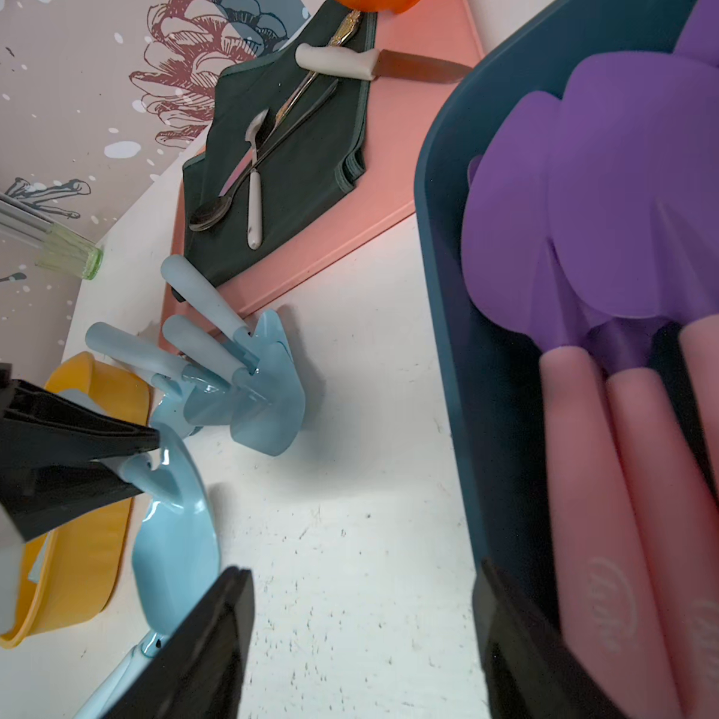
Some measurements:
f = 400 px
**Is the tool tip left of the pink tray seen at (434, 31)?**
yes

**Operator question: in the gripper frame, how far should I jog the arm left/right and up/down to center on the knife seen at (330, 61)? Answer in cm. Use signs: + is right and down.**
-2.8, -14.4

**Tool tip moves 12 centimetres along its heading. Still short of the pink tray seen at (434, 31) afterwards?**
yes

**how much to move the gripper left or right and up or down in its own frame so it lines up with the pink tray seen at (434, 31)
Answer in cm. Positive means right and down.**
5.3, -15.5

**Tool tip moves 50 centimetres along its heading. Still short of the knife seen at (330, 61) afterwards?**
no

